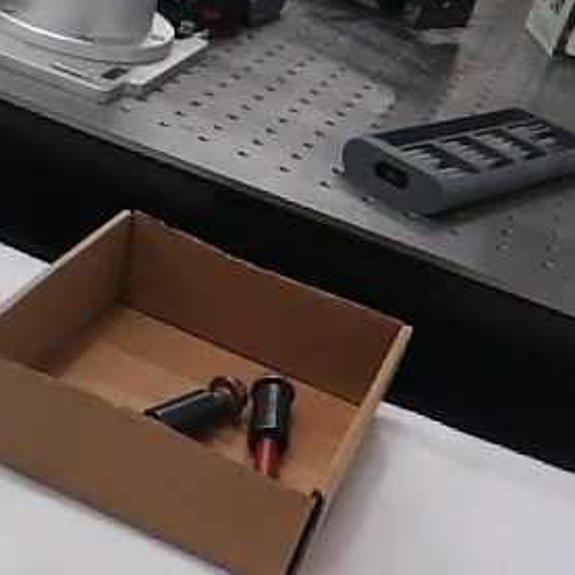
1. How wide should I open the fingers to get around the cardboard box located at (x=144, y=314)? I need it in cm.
15 cm
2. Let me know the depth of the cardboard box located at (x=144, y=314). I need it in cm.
52 cm
